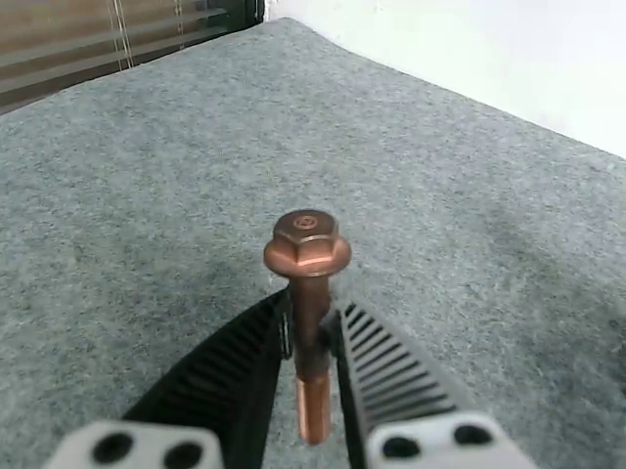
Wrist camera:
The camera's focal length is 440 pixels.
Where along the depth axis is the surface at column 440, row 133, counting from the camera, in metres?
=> about 0.405 metres
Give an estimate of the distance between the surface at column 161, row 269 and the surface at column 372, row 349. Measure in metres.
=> about 0.202 metres
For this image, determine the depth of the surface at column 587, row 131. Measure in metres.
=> about 0.412 metres
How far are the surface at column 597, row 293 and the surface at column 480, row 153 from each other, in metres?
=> about 0.153 metres
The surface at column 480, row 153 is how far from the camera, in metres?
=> about 0.386 metres
